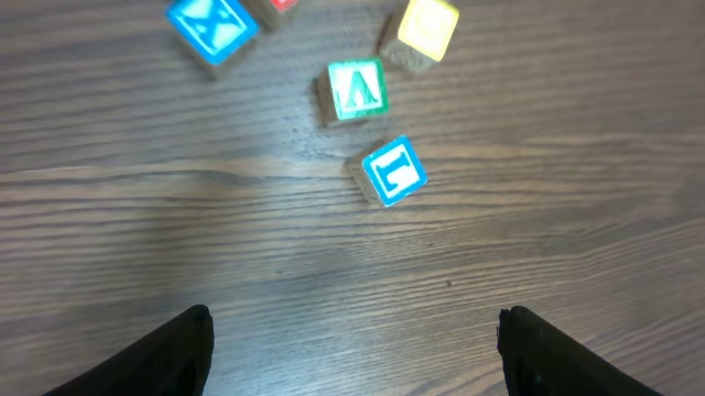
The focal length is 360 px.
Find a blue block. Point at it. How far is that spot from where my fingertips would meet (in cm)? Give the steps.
Where the fingertips would meet: at (350, 325), depth: about 9.5 cm
Blue block: at (392, 166), depth: about 19.7 cm
Forward = object depth - fingertip depth = 19.7 - 9.5 = 10.2 cm
Right of the fingertips: about 2.2 cm
Down from the fingertips: about -5.1 cm
Straight-line distance = sqrt(forward^2 + right^2 + down^2) = sqrt(10.2^2 + 2.2^2 + (-5.1)^2) = 11.6 cm
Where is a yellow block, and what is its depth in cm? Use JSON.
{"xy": [430, 21], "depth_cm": 19.6}
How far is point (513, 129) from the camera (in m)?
0.253
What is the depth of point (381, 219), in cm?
23.0
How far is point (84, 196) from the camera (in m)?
0.182
